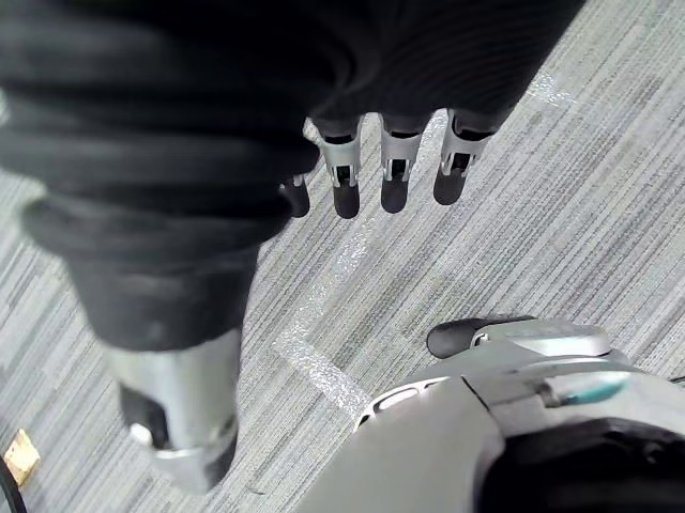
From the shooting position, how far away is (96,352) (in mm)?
761

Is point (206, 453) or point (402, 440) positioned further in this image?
point (402, 440)

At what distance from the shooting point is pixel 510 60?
0.223 ft

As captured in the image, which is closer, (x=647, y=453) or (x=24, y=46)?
(x=24, y=46)

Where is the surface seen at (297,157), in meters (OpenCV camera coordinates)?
(-0.007, -0.021, 0.060)

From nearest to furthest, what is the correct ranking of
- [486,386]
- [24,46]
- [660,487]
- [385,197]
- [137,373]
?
[24,46]
[137,373]
[660,487]
[486,386]
[385,197]

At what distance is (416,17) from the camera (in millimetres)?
55

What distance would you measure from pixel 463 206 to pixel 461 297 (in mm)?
158

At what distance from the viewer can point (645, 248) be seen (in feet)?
1.593

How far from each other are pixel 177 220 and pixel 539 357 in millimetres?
185

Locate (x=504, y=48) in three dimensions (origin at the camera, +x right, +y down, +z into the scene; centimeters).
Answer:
(3.4, -4.4, 6.5)

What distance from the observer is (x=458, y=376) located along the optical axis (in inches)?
5.70

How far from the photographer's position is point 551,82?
53.7 cm

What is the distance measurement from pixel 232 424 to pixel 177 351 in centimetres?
2.8

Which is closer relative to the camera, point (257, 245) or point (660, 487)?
point (257, 245)

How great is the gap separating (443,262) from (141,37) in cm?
56.6

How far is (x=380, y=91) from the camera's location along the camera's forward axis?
75mm

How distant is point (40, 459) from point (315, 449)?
2.375ft

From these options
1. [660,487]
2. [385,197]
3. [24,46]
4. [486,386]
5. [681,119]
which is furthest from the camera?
[681,119]

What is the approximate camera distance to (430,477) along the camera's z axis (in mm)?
95

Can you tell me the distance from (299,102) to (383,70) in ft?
0.077

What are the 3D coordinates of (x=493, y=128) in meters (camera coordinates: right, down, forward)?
(0.058, -0.051, 0.118)

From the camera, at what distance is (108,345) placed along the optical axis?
6.1 cm
